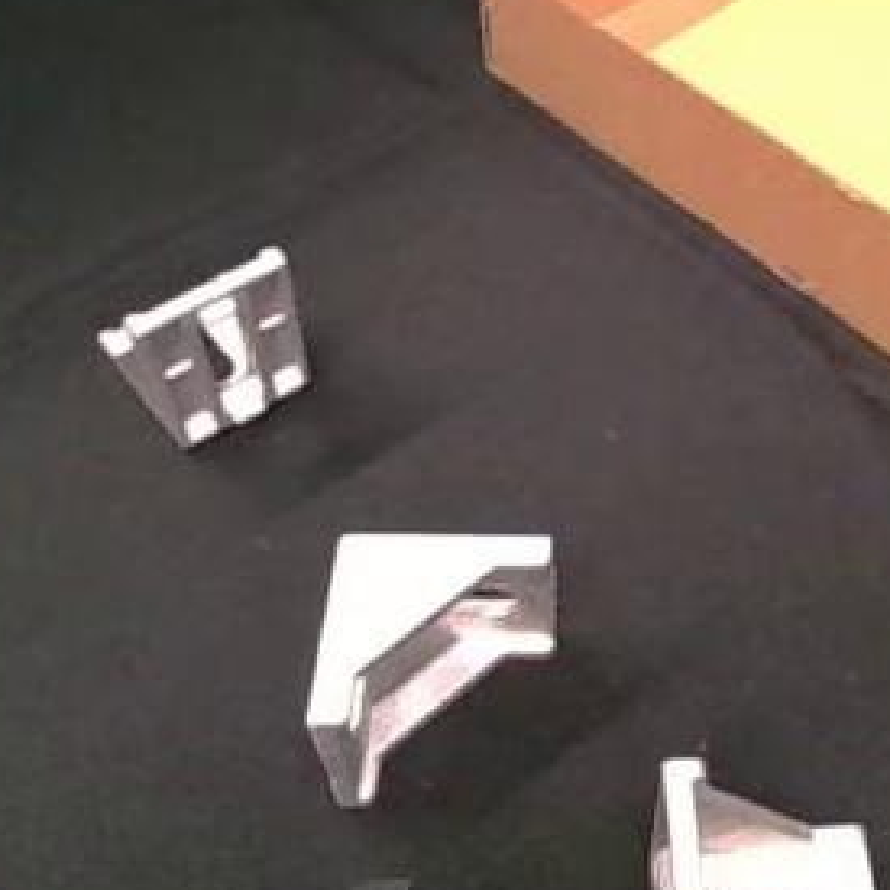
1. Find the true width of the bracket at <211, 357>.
38 mm
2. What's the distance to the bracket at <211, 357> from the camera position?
281 mm
